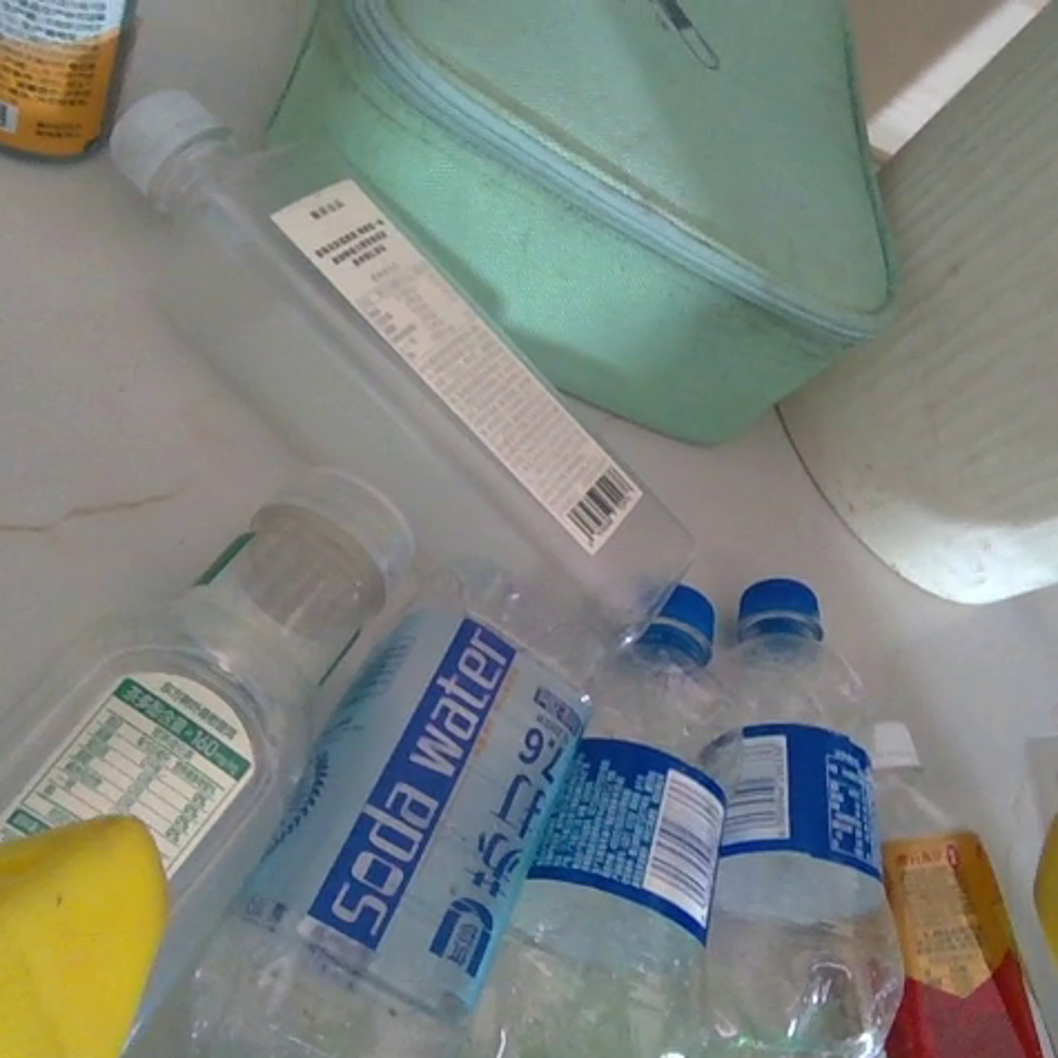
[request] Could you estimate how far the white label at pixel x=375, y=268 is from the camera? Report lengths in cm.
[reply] I'd estimate 24.1 centimeters.
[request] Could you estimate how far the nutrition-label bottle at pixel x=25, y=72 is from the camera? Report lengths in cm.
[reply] I'd estimate 23.1 centimeters.
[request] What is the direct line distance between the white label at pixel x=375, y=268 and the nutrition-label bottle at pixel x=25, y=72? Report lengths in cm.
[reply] I get 10.4 centimeters.
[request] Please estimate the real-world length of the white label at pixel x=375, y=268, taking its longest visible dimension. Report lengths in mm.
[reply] It comes to about 124 millimeters.
